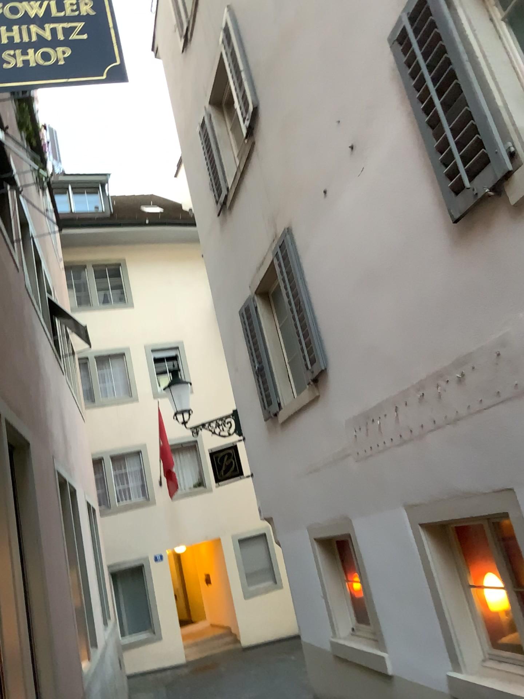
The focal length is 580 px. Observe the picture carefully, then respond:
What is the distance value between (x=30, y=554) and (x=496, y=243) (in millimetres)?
3719

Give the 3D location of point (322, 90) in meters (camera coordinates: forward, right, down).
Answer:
(4.93, 0.52, -2.13)

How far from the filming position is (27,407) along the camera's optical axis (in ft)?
15.3

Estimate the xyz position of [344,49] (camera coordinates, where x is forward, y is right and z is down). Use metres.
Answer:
(4.46, 0.64, -2.24)

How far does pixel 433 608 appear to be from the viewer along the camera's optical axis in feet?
14.1

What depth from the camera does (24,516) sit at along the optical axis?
4.07 meters

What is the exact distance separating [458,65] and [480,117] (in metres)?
0.36

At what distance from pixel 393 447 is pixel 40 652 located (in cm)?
306

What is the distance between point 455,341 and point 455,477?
0.93 metres

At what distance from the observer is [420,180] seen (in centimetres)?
376

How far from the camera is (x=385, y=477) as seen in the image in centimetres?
472

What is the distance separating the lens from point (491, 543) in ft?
12.7

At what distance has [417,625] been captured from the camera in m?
4.55

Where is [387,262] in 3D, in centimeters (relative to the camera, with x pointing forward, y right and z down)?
(428, 93, -59)

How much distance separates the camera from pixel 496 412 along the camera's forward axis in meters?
3.41

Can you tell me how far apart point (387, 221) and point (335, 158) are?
0.97 meters

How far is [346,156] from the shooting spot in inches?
184
